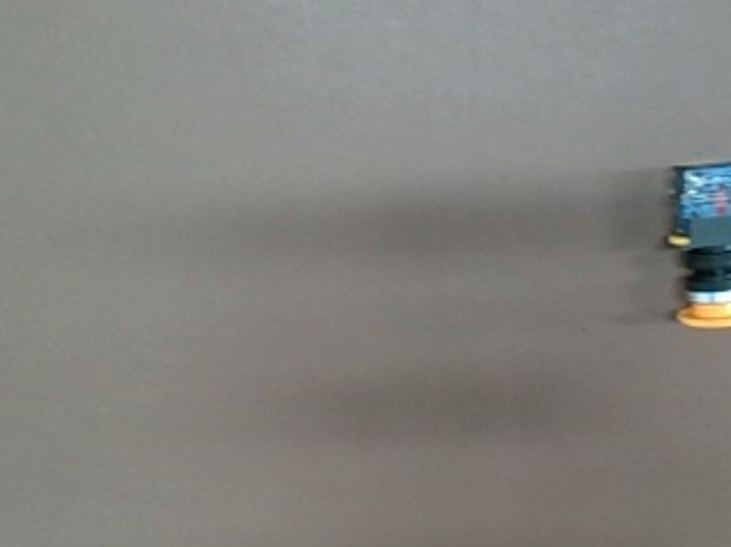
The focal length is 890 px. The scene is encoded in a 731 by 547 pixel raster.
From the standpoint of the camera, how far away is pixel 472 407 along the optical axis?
47.7cm

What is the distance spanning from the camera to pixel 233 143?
0.461 metres

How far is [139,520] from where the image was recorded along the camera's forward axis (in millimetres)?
511

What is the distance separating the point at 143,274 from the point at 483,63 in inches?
8.08

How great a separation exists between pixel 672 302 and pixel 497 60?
0.500 ft

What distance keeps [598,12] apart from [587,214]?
9.7cm

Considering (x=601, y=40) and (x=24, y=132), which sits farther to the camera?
(x=24, y=132)

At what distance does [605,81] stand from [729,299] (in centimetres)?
12.3

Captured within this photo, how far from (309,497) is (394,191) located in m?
0.178

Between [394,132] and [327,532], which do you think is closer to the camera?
[394,132]

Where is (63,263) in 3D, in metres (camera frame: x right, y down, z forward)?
(-0.157, -0.004, 0.483)

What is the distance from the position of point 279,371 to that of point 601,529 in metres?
0.202

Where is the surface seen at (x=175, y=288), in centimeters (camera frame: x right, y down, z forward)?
(-9.9, 0.9, 48.0)

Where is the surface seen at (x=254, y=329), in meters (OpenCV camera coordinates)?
(-0.058, 0.031, 0.480)

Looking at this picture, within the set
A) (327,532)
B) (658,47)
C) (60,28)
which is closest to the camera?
(658,47)

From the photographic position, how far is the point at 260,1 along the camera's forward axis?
445 mm

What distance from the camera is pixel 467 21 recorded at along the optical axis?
437mm

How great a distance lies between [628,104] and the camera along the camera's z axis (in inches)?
17.20

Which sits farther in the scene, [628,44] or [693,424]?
[693,424]

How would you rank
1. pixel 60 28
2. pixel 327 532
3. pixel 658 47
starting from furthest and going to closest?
pixel 327 532, pixel 60 28, pixel 658 47

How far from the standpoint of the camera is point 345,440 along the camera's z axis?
1.601 ft

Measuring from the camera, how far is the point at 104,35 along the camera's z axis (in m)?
0.456

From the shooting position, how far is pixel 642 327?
1.504 feet
